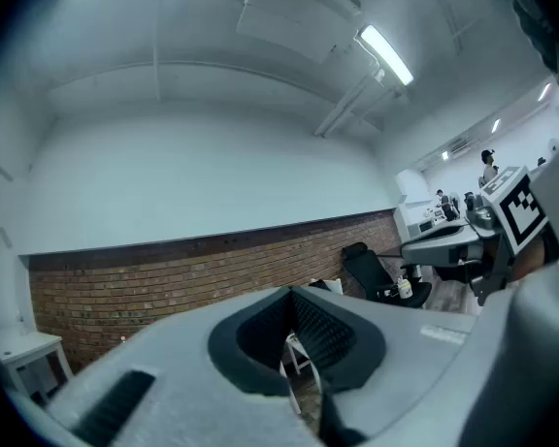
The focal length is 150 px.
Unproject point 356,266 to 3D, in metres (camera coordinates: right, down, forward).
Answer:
(0.889, 0.502, 1.550)

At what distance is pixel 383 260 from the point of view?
1988mm

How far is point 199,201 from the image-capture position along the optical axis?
1.11 metres

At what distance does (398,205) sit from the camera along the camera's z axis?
101.53 inches

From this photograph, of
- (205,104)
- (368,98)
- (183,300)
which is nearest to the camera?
(183,300)

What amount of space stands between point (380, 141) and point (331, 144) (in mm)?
1653

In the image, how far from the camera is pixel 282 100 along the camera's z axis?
1.66 metres

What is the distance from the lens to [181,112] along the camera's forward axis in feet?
4.01

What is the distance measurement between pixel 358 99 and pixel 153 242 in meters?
2.72

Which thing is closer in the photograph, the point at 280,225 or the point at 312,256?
the point at 280,225

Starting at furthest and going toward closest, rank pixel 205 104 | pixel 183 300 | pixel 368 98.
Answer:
1. pixel 368 98
2. pixel 205 104
3. pixel 183 300

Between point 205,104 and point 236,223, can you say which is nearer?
point 236,223

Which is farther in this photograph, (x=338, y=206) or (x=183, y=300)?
(x=338, y=206)

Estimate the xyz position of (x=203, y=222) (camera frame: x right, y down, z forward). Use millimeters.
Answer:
(-598, -5, 1086)

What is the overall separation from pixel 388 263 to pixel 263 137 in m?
2.63

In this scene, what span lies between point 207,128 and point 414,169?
5.04 m

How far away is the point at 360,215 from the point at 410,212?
6.165ft

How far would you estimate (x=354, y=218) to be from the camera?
2056 millimetres

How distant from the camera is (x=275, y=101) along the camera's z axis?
5.428 ft

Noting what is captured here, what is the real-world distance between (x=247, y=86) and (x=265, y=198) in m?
1.46

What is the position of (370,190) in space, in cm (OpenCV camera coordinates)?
(157.6, -56.8, 226.2)

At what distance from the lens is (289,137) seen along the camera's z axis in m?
1.77

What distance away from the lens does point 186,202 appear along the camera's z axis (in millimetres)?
1070
